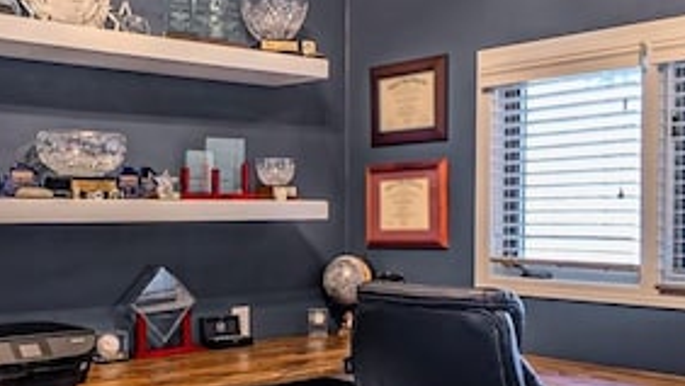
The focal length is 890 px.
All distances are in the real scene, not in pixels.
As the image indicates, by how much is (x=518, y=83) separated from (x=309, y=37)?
0.91 metres

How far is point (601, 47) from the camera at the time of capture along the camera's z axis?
3117mm

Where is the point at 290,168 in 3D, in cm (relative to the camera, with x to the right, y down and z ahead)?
(-21, -9, 342)

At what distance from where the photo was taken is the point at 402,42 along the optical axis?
3.72m

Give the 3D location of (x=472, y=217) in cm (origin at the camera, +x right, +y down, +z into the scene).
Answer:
(49, 10, 350)

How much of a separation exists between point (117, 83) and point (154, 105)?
6.7 inches

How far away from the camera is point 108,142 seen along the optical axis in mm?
2869

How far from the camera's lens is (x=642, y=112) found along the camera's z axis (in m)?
3.04

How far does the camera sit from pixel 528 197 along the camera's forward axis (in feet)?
11.1

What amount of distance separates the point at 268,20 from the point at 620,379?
1748 millimetres

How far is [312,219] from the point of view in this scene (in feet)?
11.3

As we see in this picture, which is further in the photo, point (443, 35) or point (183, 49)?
point (443, 35)

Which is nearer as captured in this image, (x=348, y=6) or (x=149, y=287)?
(x=149, y=287)

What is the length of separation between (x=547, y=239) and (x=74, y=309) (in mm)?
1719

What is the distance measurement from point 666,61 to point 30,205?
2.03 m

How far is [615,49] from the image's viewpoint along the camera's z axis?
3085 mm

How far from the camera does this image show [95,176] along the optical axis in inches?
112

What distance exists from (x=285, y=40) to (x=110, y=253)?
1.04m

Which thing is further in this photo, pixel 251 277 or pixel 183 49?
pixel 251 277

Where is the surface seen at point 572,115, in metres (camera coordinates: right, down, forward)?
(0.80, -0.27, 3.25)

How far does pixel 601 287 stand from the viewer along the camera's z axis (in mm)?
3127
